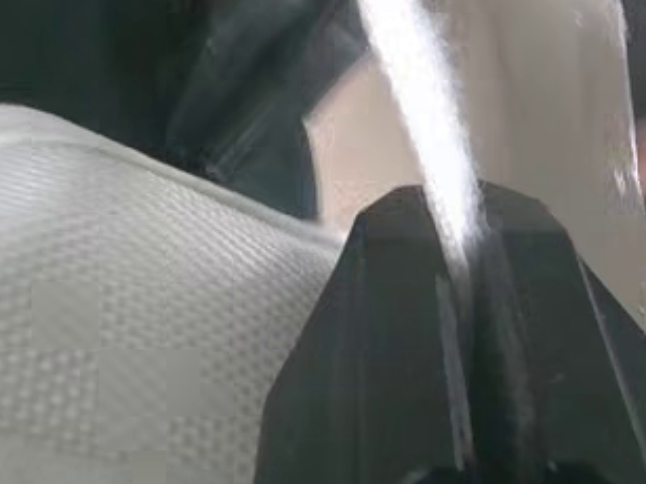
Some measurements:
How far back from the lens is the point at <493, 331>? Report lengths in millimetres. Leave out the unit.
67
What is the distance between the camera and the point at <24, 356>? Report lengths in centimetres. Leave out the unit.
8.1
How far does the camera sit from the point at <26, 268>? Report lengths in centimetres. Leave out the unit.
8.7
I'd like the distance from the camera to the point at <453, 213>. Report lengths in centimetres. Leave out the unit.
7.8
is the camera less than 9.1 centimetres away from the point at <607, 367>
Yes.
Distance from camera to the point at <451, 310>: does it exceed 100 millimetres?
No.
